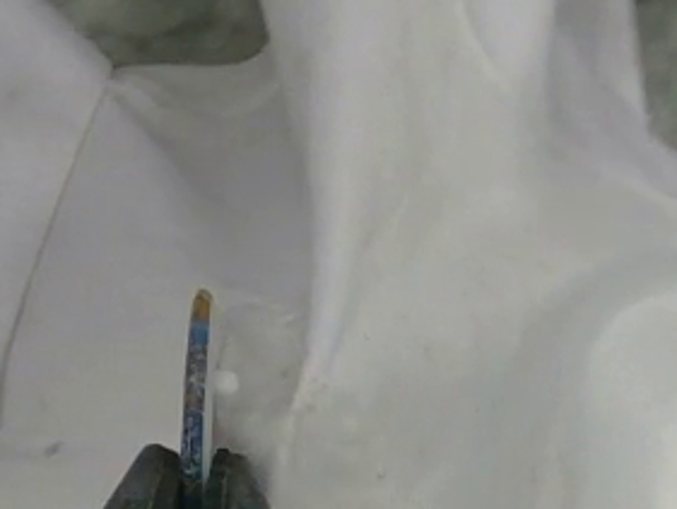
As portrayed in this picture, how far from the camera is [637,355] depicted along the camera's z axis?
9.59 inches

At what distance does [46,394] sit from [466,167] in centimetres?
10.4

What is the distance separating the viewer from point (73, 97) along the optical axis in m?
0.24

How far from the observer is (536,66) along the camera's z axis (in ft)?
0.80

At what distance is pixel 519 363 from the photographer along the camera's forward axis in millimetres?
233

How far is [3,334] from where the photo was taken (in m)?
0.22

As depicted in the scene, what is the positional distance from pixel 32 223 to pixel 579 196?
123mm

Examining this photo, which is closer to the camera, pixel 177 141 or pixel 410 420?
pixel 410 420

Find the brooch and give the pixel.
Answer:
(196, 353)

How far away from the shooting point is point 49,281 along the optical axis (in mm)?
225

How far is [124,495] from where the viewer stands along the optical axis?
0.384ft

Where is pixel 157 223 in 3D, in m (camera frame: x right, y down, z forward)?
(-0.043, -0.007, 0.241)

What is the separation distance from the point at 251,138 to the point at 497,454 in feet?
0.33

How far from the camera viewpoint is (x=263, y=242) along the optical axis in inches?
9.73

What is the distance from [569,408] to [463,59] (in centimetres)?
8.0

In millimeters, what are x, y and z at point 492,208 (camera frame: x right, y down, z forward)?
(33, -9, 235)

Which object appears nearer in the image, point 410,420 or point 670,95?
point 410,420
